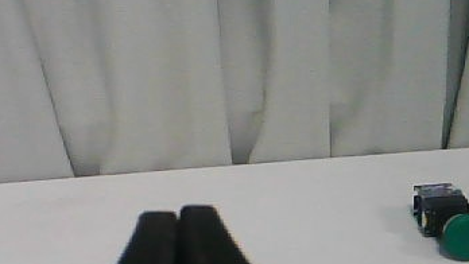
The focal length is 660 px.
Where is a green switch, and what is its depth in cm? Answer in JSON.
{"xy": [452, 221], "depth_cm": 50.3}
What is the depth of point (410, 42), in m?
0.644
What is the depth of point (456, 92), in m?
0.682
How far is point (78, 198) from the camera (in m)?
0.683
